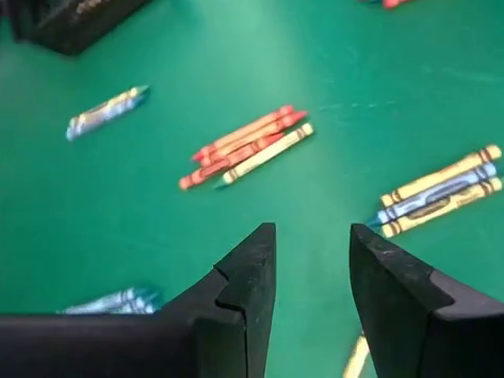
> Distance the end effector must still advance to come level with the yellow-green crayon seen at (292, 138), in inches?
It's 6.4 in.
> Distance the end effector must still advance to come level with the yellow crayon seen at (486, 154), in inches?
It's 4.6 in.
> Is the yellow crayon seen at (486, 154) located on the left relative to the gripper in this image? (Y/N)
N
